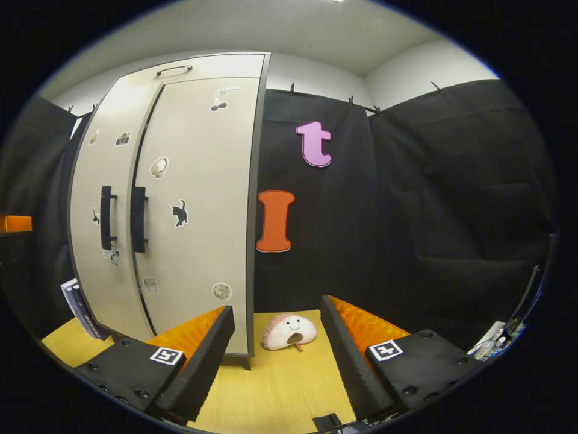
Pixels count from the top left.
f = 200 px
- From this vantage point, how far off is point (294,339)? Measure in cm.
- The camera is 59.3 cm from point (294,339).
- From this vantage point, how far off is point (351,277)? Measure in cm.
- The camera is 98.8 cm from point (351,277).
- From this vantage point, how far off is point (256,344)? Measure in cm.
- The camera is 60.0 cm from point (256,344).
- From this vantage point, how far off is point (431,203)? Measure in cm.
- The camera is 73.9 cm from point (431,203).
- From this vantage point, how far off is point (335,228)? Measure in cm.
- The camera is 97.1 cm from point (335,228).
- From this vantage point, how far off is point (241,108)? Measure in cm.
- The camera is 36.8 cm from point (241,108).
